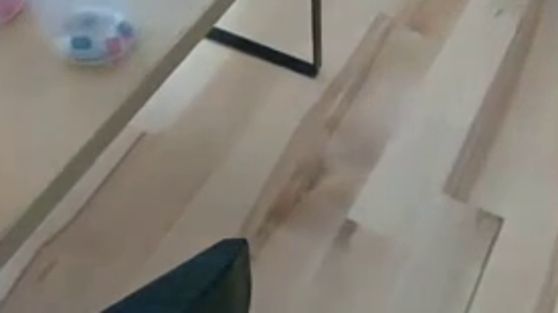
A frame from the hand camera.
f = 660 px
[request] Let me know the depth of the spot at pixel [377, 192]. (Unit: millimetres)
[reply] ~403 millimetres
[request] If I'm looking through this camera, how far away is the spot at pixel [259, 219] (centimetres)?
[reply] ~39.5 centimetres
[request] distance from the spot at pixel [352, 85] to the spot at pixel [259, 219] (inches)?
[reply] ~4.8 inches
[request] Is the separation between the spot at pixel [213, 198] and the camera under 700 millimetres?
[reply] Yes
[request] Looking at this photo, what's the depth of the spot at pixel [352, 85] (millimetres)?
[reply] ~455 millimetres
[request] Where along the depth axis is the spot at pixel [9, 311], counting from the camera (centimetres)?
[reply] ~36.5 centimetres
